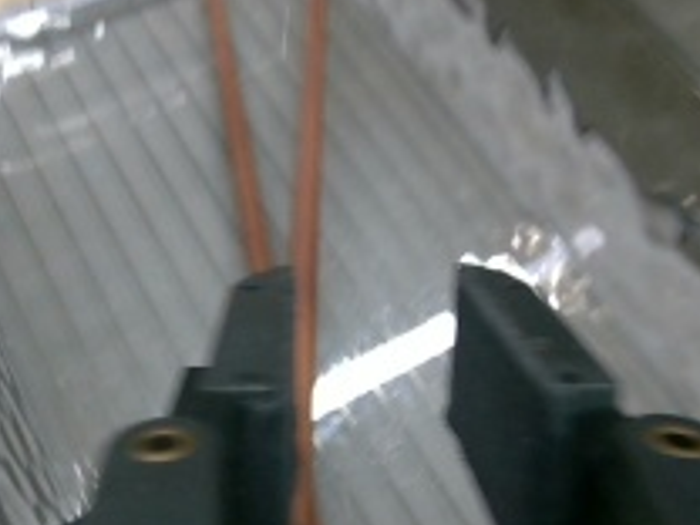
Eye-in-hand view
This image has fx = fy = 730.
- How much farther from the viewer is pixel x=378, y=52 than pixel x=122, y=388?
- 58 millimeters
